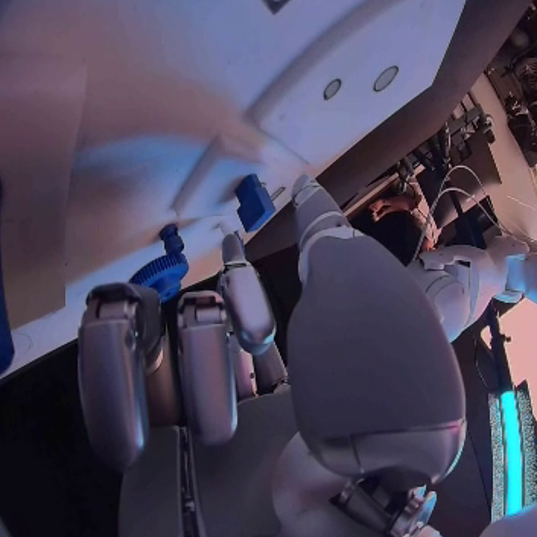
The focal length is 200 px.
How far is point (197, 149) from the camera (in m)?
0.088
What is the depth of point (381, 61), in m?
0.090
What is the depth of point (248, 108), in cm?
8.7
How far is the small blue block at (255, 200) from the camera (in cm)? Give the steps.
Real size ≈ 2.2 cm
Opposite edges: (238, 209), (268, 194)
Size in the image = √((268 − 238)² + (209 − 194)²) = 34 px
Distance = focal length × real size ÷ size in the image = 200 × 2.2 ÷ 34 = 12.9 cm
